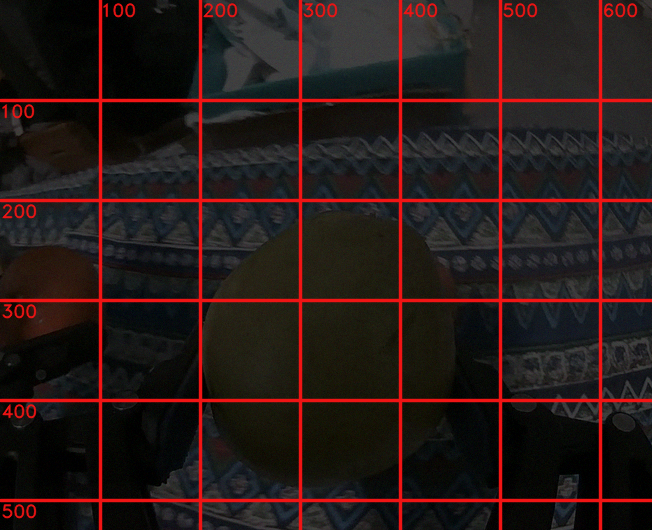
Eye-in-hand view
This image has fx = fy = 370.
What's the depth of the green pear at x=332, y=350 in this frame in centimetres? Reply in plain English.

Maybe 7.9 centimeters.

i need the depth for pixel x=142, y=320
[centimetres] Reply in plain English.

Approximately 28.0 centimeters.

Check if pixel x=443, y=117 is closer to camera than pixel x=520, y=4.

Yes.

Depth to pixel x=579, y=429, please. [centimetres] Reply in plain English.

It's about 6.9 centimeters away.

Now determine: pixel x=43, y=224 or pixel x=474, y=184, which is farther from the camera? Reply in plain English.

Pixel x=43, y=224 is the more distant one.

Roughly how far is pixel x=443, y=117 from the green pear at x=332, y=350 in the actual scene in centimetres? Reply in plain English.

About 45.1 centimeters apart.

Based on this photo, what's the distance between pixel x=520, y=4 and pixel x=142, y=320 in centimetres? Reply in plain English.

Close to 141.8 centimeters.

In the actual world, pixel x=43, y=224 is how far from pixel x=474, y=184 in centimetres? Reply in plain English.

Estimated: 47.0 centimeters.

